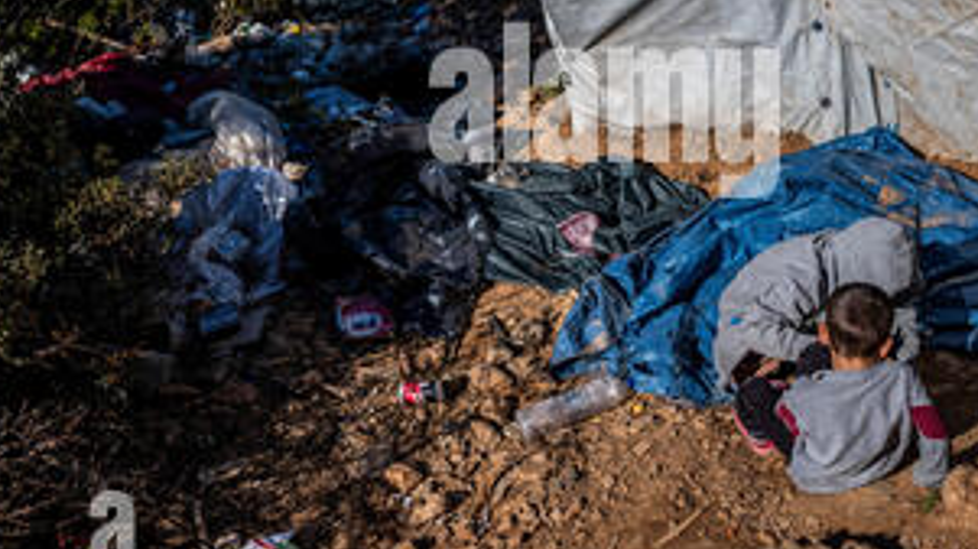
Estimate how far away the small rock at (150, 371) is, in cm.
377.3
